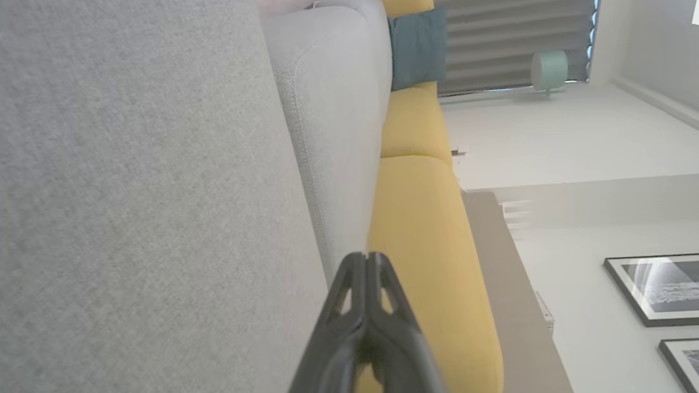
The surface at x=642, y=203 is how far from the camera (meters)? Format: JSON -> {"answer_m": 1.936}
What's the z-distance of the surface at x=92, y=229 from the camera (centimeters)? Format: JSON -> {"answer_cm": 15.5}
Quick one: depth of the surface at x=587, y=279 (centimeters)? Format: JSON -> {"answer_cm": 169.9}
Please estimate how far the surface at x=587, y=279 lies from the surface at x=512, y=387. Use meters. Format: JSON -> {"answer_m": 1.015}
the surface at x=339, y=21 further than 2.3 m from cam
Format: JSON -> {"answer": false}
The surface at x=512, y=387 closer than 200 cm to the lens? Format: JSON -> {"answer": true}
